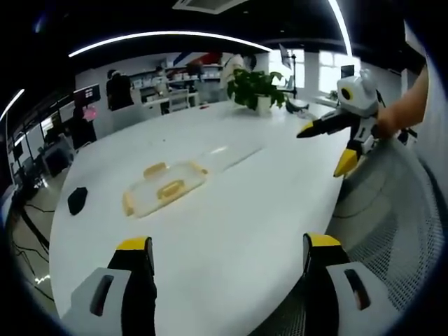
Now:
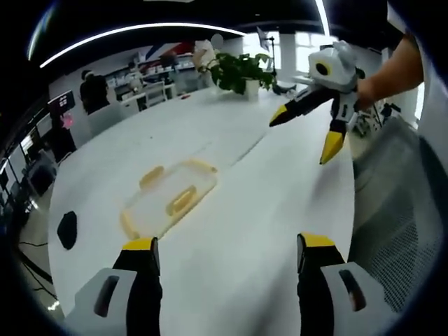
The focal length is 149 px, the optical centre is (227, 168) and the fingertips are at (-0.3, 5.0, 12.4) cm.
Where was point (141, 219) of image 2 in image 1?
[138, 200]
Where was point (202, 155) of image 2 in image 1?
[200, 159]
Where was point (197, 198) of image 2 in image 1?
[185, 190]
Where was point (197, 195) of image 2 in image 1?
[185, 188]
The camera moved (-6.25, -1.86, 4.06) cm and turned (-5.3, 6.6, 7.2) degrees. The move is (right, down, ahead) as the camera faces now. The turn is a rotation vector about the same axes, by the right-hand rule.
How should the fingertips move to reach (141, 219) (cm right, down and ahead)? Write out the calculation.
Same point in image 1: (138, 200)
Lens distortion: too large to triangulate
Depth: about 21.0 cm
Right of the camera: about -14.5 cm
Down from the camera: about 8.7 cm
From the fingertips = (right, down, depth) - fingertips = (-14.5, 8.7, 21.0) - (-0.3, 5.0, 12.4) = (-14.2, 3.7, 8.6) cm
Would closing now pinch that exact spot? no
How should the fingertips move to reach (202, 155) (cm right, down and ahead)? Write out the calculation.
Same point in image 1: (200, 159)
Lens distortion: small
Without the rotation = (200, 159) rotated by (5.3, -6.6, -7.2) degrees = (180, 149)
Disparity in x = 180 - 202 = -22 px
Pixels from centre = 180 - 227 = -47 px
Depth = (focal length * move right - pixels from centre * move ahead) / disparity = (149 * (-6.25) - (-47) * 4.06) / (-22) = (-931.25 - (-190.82)) / (-22) = -740.43 / (-22) = 33.7 cm
Right of the camera = (x - centre x) * depth / focal length = (202 - 227) * 33.7 / 149 = -5.7 cm
Down from the camera = (y - centre y) * depth / focal length = (155 - 168) * 33.7 / 149 = -2.9 cm
From the fingertips = (right, down, depth) - fingertips = (-5.7, -2.9, 33.7) - (-0.3, 5.0, 12.4) = (-5.4, -7.9, 21.3) cm
Would closing now pinch that exact spot? no
